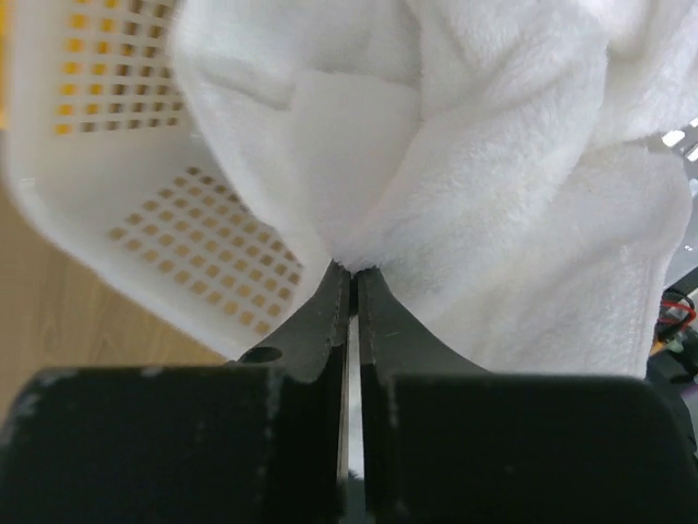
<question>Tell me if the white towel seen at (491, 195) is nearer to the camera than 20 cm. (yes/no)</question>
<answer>yes</answer>
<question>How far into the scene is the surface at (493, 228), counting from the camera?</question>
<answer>about 17.3 cm</answer>
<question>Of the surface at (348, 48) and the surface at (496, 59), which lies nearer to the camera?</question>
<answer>the surface at (496, 59)</answer>
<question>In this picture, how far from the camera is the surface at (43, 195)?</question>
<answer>about 22.8 cm</answer>
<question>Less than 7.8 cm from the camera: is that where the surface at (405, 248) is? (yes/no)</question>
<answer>no</answer>
